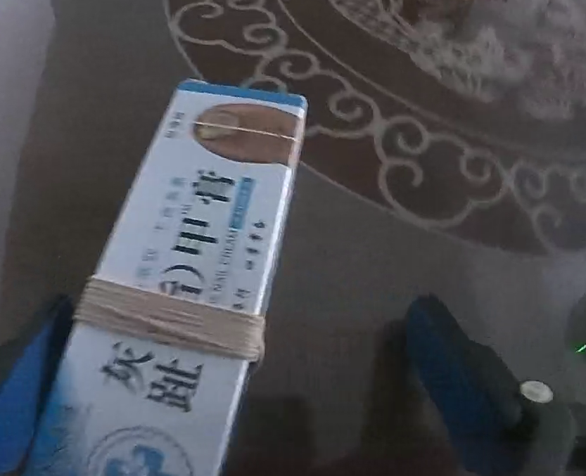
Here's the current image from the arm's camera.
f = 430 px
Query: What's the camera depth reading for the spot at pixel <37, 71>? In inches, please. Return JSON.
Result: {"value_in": 6.0}
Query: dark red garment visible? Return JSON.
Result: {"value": false}
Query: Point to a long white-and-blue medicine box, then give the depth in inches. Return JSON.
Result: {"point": [180, 289], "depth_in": 3.8}
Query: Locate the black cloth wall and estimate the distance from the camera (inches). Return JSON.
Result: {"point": null, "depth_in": null}
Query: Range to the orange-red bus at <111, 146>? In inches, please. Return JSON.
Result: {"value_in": null}
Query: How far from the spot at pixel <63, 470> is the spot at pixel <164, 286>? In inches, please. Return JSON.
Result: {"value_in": 1.9}
